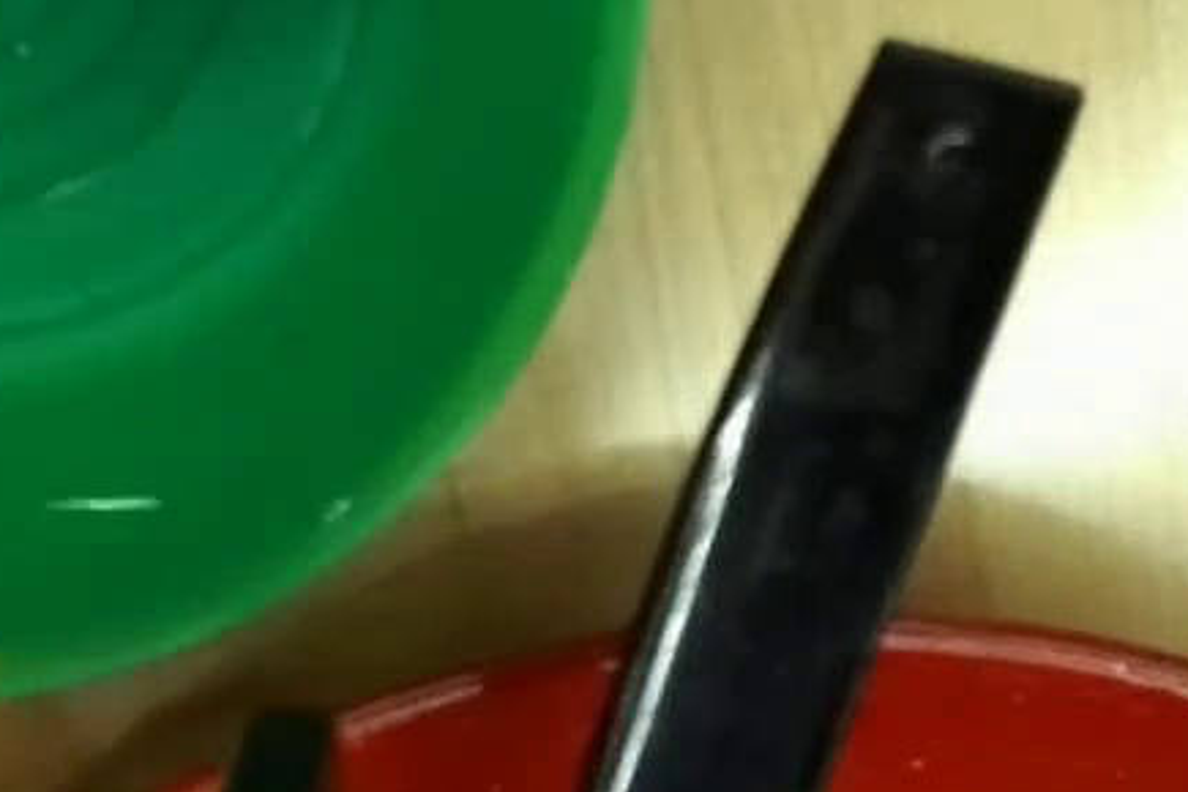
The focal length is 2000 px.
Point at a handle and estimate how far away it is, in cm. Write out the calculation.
Position in the image: (823, 451)
Edges: (661, 558), (875, 641)
Apparent span = √((875 - 661)² + (641 - 558)²) = 230 px
True span ≈ 1.8 cm
Depth = focal length · true span / apparent span = 2000 · 1.8 / 230 = 15.7 cm
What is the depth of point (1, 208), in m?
0.196
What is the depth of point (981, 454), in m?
0.227
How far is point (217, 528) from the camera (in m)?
0.184
